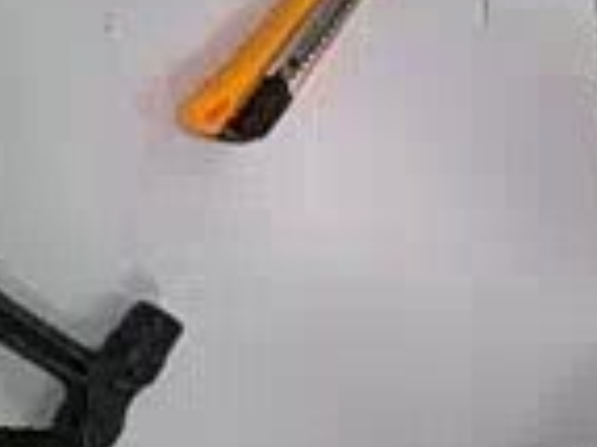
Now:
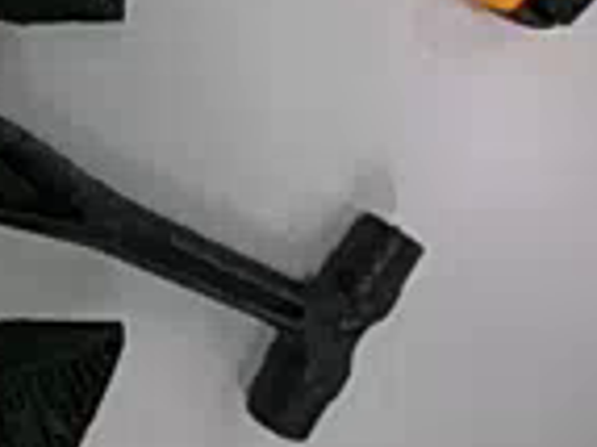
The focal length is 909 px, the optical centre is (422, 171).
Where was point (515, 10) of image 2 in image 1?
[221, 132]
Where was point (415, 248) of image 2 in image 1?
[176, 326]
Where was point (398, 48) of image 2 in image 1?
[135, 174]
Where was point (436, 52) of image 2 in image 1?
[167, 172]
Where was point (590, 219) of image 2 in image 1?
[333, 279]
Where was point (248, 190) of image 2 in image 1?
[28, 298]
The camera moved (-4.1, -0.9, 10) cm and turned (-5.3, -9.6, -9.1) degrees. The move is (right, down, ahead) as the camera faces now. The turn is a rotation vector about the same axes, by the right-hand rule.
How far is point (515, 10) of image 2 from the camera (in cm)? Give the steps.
Same point in image 1: (221, 132)
Lens distortion: small
Without the rotation = (221, 132) rotated by (5.3, 9.6, 9.1) degrees = (390, 30)
Shift in x = 390 - 515 = -125 px
Pixels from centre = 390 - 422 = -32 px
Depth = (focal length · move right - pixels from centre · move ahead) / shift = (909 · (-4.1) - (-32) · 10) / (-125) = (-3726.9 - (-320)) / (-125) = -3406.9 / (-125) = 27.3 cm
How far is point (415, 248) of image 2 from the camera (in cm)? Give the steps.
Same point in image 1: (176, 326)
Lens distortion: small
Without the rotation = (176, 326) rotated by (5.3, 9.6, 9.1) degrees = (321, 210)
Shift in x = 321 - 415 = -94 px
Pixels from centre = 321 - 422 = -101 px
Depth = (focal length · move right - pixels from centre · move ahead) / shift = (909 · (-4.1) - (-101) · 10) / (-94) = (-3726.9 - (-1010)) / (-94) = -2716.9 / (-94) = 28.9 cm
